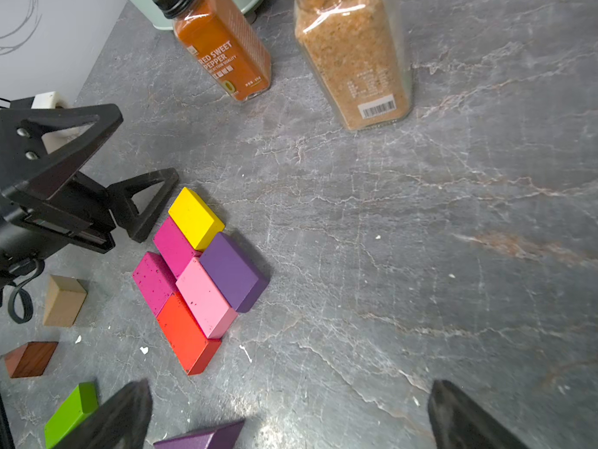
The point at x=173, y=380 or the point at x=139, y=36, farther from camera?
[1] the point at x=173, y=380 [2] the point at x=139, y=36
[2]
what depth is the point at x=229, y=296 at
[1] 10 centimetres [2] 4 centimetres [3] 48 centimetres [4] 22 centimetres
[4]
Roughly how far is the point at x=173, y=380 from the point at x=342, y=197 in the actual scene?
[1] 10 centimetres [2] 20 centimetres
[2]
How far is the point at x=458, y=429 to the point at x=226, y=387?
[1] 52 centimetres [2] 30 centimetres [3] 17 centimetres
[3]
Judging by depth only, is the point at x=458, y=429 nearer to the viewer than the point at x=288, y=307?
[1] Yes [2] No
[1]
